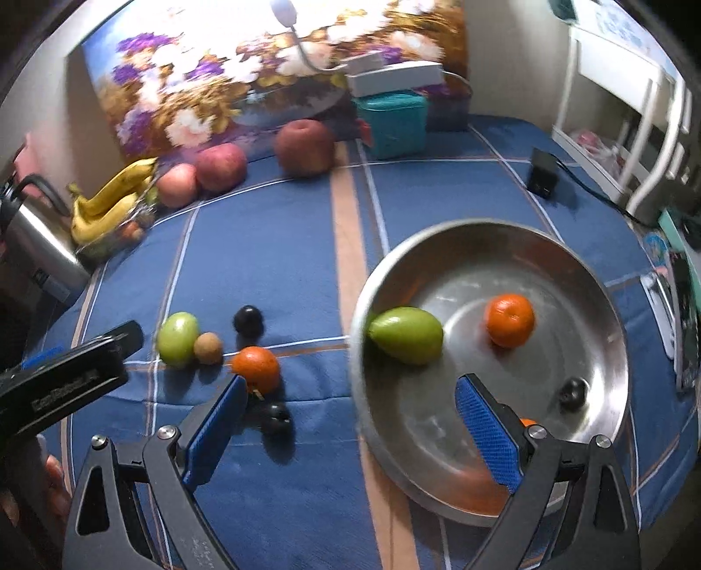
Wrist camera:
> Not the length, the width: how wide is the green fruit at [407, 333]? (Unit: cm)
4.7 cm.
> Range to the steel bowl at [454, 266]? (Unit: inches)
8.5 in.
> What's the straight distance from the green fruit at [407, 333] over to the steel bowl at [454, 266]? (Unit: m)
0.090 m.
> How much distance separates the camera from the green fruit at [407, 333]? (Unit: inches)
6.3 in.
